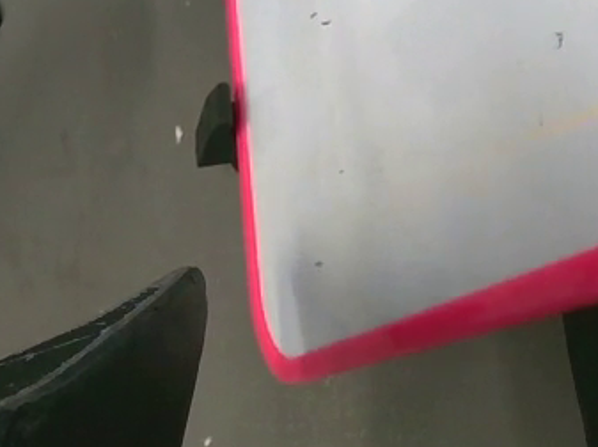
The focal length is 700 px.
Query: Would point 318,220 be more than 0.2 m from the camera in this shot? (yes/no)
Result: No.
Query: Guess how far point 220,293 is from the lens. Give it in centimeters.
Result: About 23.4 cm.
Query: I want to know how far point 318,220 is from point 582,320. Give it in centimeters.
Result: About 5.8 cm.
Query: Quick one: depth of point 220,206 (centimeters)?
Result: About 24.0 cm.
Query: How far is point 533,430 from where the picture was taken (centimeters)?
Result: About 17.1 cm.
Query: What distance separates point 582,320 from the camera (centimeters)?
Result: About 13.2 cm.
